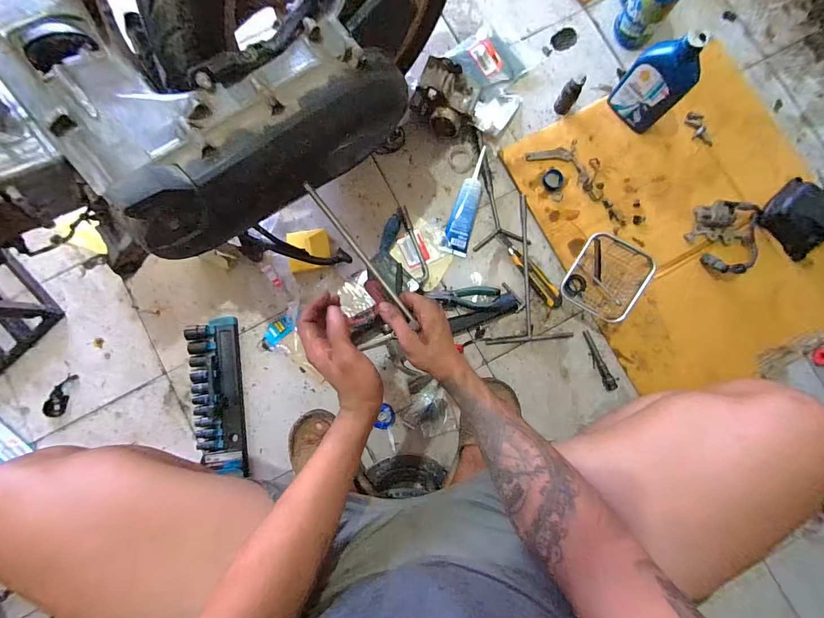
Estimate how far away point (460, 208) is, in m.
0.75
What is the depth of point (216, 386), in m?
0.71
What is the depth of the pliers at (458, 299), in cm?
74.6
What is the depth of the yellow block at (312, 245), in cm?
76.3
